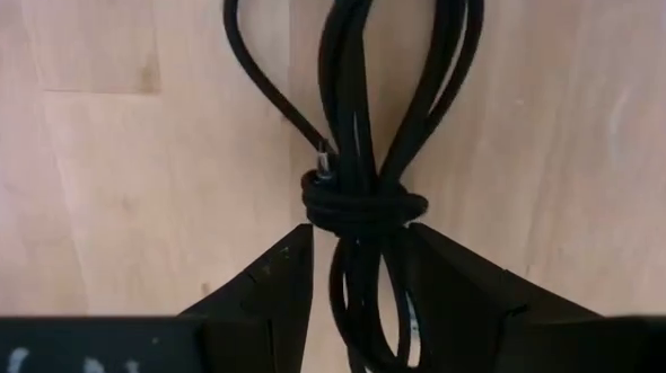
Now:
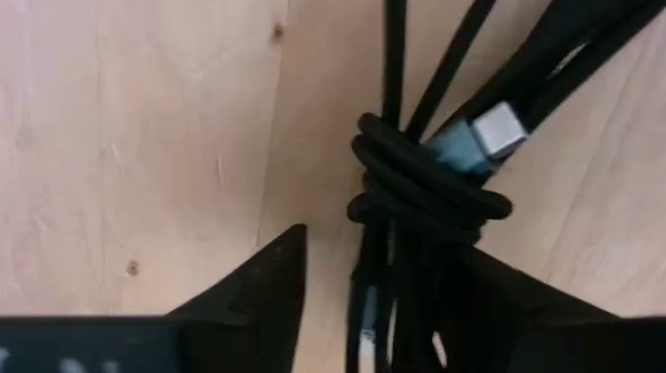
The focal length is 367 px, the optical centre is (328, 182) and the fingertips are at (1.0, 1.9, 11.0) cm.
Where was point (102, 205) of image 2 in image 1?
[180, 248]
